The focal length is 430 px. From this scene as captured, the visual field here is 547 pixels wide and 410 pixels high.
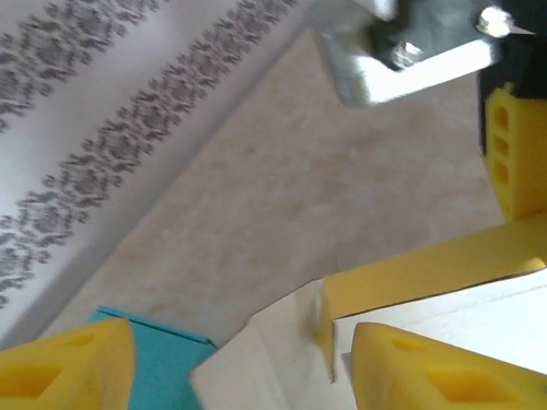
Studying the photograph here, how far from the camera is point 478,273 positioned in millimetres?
152

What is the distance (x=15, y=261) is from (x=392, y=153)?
397 mm

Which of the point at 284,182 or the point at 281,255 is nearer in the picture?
the point at 281,255

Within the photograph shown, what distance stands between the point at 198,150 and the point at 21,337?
0.30m

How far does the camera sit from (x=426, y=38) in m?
0.10

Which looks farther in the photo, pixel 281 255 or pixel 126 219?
pixel 126 219

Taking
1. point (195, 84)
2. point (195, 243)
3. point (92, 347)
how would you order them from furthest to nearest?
point (195, 84)
point (195, 243)
point (92, 347)

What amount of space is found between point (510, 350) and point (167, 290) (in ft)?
1.02

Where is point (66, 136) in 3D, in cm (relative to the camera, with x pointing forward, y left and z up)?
(44.8, 22.6, 7.5)

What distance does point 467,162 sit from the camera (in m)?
0.39

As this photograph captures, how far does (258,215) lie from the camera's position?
438 millimetres

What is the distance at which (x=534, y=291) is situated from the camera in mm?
150

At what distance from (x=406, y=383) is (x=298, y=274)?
301 mm

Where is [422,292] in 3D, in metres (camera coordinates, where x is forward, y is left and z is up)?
(0.152, -0.051, -0.030)

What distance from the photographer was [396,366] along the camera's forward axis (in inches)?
2.90

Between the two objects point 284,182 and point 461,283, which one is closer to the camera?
point 461,283

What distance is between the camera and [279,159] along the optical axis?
0.49 meters

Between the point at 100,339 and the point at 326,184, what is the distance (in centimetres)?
36.9

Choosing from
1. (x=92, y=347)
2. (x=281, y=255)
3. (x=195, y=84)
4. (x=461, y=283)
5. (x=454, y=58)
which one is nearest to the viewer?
(x=92, y=347)

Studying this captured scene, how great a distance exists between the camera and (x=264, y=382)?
16.9 cm

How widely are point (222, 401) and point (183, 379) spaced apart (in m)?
0.15

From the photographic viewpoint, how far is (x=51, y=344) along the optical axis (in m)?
0.08

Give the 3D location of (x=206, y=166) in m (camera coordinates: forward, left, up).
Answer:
(0.537, 0.085, 0.048)
